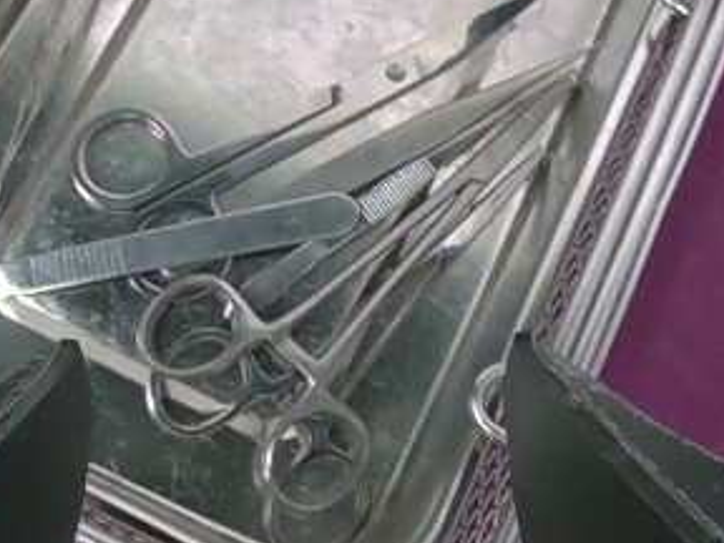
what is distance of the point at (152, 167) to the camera 28.4cm
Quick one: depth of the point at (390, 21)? 30.4cm
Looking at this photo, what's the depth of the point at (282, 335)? 27.2cm
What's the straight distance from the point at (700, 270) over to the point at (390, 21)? 11.2cm
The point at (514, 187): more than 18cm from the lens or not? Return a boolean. true
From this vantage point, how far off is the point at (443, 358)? 29.1cm
